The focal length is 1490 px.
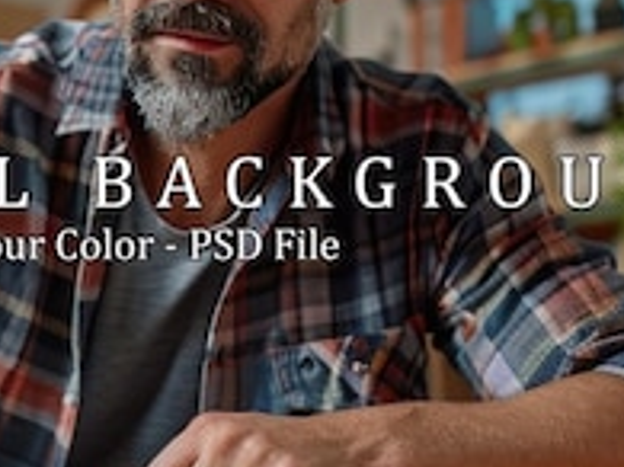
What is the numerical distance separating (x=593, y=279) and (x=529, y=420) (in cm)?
31

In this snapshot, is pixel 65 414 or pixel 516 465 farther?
pixel 65 414

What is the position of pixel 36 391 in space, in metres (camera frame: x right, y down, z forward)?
(-0.28, 0.16, 1.48)

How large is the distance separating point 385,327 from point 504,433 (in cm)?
38

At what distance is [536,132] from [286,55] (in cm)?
317

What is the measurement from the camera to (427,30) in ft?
17.0

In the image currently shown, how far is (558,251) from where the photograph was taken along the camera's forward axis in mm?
1539

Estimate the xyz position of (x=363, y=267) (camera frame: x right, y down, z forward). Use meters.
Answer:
(0.05, 0.04, 1.58)

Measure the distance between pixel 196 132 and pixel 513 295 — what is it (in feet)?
1.16

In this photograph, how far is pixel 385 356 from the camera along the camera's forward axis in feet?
5.11

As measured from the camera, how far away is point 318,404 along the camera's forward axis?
1.52 m

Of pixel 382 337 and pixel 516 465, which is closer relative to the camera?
pixel 516 465

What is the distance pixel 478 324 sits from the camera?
5.10ft

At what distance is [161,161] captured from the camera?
158 centimetres

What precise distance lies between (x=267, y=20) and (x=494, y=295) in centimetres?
36

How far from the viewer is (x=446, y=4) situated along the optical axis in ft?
16.9

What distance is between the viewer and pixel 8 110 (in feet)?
4.95

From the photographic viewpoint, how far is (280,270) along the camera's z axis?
1.55 m

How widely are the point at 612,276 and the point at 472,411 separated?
0.35 m

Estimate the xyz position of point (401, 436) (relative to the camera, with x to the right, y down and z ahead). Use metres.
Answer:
(0.06, 0.15, 1.12)
